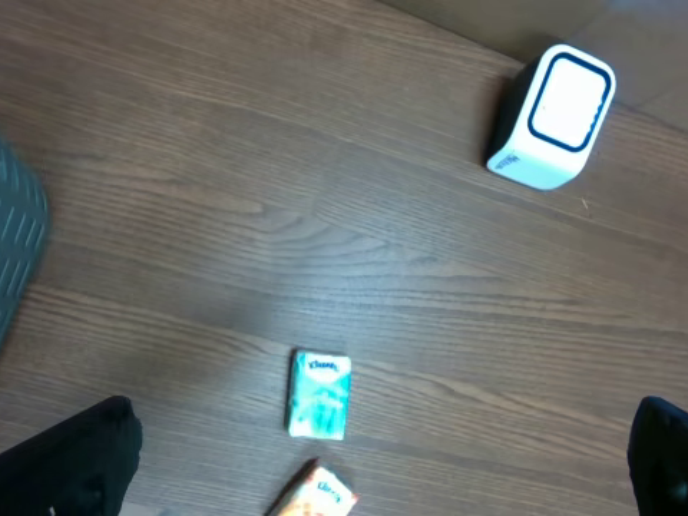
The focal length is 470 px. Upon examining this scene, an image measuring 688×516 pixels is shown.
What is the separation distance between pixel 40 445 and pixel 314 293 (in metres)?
0.383

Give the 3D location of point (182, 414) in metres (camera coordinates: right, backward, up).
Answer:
(-0.143, -0.419, -0.140)

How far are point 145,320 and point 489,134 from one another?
0.403 meters

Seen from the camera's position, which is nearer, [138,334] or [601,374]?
[138,334]

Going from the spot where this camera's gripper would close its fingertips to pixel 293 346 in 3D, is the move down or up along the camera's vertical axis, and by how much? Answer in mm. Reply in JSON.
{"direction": "down", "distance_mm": 50}

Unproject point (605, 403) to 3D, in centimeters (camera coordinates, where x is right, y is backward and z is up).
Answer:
(29.8, -51.3, -16.6)

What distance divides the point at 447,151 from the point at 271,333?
0.876ft

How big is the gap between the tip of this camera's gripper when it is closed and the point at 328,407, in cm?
34.0

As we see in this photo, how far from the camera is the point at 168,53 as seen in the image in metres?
0.449

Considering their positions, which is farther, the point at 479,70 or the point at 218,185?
the point at 479,70

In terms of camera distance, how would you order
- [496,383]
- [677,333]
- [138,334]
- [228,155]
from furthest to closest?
[677,333]
[496,383]
[228,155]
[138,334]

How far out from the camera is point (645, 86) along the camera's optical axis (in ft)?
1.703

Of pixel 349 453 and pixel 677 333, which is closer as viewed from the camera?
pixel 349 453

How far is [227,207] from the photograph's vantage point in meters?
0.446

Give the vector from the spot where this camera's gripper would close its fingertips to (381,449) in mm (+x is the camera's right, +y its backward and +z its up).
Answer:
(34, -359, -154)

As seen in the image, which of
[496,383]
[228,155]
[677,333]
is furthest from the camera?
[677,333]

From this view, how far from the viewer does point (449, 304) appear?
485 mm

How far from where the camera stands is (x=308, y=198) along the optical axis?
0.464 metres

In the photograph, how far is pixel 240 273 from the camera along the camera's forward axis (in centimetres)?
44.2

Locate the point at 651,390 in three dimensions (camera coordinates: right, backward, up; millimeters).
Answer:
(363, -529, -157)

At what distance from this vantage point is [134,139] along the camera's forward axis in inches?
17.10

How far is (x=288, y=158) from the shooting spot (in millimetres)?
464

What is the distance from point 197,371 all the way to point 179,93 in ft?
0.855

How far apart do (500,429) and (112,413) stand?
47.1cm

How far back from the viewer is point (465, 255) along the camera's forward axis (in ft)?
1.620

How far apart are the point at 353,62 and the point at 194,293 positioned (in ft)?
0.935

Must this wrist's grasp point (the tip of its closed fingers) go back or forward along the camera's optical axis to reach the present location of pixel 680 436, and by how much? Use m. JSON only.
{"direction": "back", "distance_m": 0.022}
